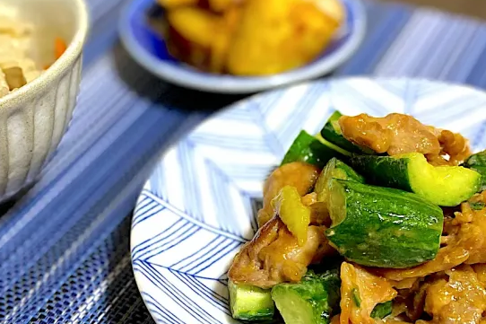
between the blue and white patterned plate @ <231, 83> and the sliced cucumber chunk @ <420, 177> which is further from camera the blue and white patterned plate
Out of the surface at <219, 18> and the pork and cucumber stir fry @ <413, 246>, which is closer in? the pork and cucumber stir fry @ <413, 246>
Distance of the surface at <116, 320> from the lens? ~47.9 centimetres
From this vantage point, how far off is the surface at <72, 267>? ~50.3 centimetres
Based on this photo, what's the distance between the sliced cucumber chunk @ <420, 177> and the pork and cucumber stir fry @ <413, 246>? ~2.8 centimetres
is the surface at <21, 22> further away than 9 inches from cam yes
